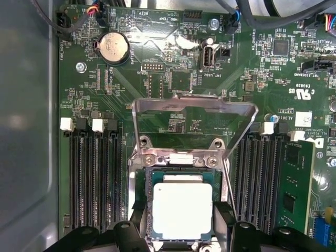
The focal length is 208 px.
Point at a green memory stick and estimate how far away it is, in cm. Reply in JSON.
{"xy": [296, 183], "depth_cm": 14.1}
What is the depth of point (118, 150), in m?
0.155
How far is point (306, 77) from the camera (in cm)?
15.9
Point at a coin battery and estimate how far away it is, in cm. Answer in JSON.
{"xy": [114, 46], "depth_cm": 14.5}
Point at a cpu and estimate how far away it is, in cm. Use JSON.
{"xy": [182, 209], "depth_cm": 14.9}
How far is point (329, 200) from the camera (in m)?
0.167
